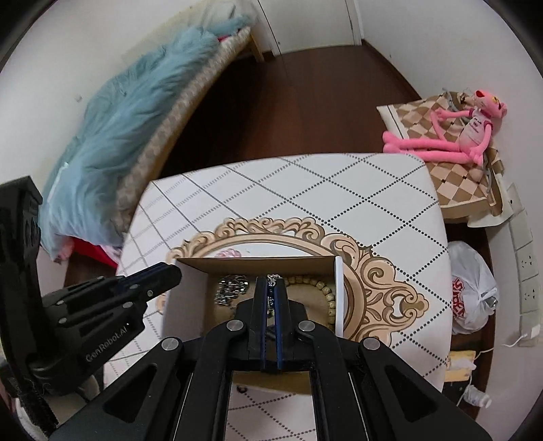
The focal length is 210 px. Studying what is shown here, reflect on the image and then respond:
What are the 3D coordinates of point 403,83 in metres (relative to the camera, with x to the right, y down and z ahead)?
(0.850, -0.941, 0.879)

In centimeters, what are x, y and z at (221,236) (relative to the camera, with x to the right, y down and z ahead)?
(-7.0, 0.9, 29.8)

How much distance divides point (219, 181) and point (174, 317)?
9.13 inches

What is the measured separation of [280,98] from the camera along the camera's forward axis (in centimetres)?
115.9

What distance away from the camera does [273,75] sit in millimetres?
1353

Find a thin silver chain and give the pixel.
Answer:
(272,299)

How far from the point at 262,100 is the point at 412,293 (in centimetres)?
140.0

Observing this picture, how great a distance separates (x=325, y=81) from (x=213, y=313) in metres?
1.486

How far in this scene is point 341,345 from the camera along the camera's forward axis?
0.228ft

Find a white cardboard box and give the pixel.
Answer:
(185,305)

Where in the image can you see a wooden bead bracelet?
(305, 282)

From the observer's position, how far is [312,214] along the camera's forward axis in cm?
26.7

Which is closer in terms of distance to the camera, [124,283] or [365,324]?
[124,283]

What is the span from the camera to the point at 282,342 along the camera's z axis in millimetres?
72

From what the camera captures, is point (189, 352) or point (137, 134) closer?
point (189, 352)

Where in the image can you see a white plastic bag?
[472,299]

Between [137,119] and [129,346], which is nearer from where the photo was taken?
[129,346]

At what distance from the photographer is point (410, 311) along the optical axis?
0.179 m

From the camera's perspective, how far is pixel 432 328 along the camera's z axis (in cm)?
16.0

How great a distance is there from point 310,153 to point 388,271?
0.784 meters

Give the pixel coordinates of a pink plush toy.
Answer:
[458,136]

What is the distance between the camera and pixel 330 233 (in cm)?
24.8
